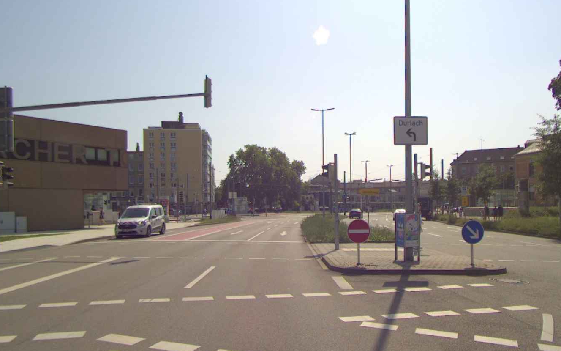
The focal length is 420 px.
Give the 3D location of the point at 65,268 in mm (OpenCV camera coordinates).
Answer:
(-4887, 2046, 9440)

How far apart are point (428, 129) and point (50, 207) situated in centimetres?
2745

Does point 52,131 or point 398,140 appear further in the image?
point 52,131

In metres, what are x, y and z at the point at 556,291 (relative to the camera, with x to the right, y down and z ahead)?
(5.04, 2.02, 7.36)

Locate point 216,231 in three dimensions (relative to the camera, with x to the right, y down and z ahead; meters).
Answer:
(-3.82, 3.25, 25.09)

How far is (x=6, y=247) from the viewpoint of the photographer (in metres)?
15.8

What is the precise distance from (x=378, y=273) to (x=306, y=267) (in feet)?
5.94

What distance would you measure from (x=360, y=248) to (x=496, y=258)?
14.2 feet

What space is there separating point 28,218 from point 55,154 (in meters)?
4.60

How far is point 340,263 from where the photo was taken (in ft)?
33.4

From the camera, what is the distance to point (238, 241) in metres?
17.4

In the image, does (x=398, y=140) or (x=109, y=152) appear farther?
(x=109, y=152)

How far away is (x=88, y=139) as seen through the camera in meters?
31.9

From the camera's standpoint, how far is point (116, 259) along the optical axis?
1109cm

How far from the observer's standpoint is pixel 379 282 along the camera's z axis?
26.7 feet

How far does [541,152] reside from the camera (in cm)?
2475

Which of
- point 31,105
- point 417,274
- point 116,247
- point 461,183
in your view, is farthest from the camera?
point 461,183

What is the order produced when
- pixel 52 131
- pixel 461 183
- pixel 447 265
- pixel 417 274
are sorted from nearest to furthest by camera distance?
pixel 417 274 < pixel 447 265 < pixel 52 131 < pixel 461 183

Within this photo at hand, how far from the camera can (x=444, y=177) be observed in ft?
156

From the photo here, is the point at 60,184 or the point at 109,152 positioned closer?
the point at 60,184

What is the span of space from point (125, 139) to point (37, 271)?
1054 inches

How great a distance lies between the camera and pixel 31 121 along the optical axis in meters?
29.0

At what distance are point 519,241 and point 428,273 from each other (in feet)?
39.3
